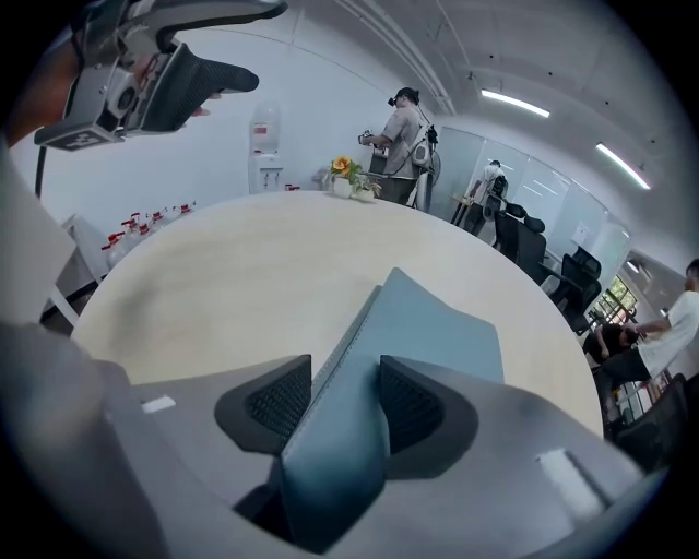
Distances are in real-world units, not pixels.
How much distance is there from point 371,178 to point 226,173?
4.887ft

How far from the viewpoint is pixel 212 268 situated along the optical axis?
0.173 m

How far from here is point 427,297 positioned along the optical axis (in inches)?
7.79

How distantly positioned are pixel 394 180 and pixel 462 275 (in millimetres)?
1370

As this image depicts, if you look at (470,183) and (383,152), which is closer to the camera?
(383,152)

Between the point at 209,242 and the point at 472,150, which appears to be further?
the point at 472,150

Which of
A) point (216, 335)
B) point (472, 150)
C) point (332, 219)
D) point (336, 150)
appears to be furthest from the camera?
point (472, 150)

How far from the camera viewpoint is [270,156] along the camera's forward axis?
1.231 m

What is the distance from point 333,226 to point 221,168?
171.4 cm

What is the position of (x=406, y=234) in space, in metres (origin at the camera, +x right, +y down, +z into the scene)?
(0.141, -0.101, 0.376)

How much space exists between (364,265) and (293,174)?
2026mm

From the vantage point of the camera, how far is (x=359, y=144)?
6.728 feet

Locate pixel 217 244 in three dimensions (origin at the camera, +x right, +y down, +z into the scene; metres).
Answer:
(-0.204, -0.050, 0.215)

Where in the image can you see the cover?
(328, 458)

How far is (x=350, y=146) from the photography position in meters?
1.977

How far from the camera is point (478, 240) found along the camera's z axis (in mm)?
506

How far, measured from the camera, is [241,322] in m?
0.129

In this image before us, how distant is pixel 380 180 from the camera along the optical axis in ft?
5.109
